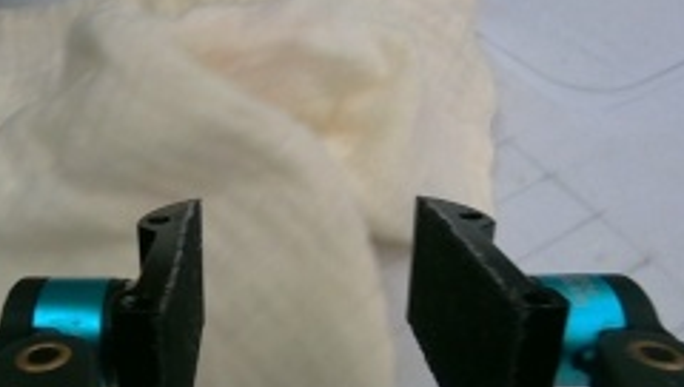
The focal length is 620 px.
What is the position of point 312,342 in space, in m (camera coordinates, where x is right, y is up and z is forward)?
(-0.008, -0.040, 0.165)

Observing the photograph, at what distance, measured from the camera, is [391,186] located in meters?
0.196

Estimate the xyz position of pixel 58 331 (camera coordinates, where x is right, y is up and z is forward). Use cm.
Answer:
(-3.3, -1.6, 6.8)

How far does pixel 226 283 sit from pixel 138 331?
0.104m

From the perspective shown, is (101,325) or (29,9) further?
(29,9)

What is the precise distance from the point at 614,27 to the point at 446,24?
0.068 metres

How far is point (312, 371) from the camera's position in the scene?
16.3cm

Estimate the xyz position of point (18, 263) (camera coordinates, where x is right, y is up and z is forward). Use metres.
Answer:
(-0.100, -0.021, 0.178)

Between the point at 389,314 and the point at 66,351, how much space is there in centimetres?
12.4

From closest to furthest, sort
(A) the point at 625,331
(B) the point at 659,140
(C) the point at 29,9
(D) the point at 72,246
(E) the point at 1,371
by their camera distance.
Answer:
(E) the point at 1,371 < (A) the point at 625,331 < (D) the point at 72,246 < (B) the point at 659,140 < (C) the point at 29,9

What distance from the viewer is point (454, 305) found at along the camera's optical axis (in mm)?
93

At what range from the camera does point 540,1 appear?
0.280 metres

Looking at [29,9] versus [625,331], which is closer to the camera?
[625,331]

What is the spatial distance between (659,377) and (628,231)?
0.143 m

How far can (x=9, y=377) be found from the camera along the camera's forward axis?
2.22 inches

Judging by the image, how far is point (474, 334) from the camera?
0.087 m

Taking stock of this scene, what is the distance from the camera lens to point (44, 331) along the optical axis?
0.068 metres

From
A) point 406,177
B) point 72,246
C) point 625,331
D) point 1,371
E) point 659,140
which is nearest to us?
point 1,371

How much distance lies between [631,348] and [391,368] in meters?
0.100

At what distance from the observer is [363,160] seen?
0.652 feet

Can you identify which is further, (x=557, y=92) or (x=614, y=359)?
(x=557, y=92)

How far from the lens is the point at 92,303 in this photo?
7.0 centimetres

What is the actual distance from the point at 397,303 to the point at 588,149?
0.091 m
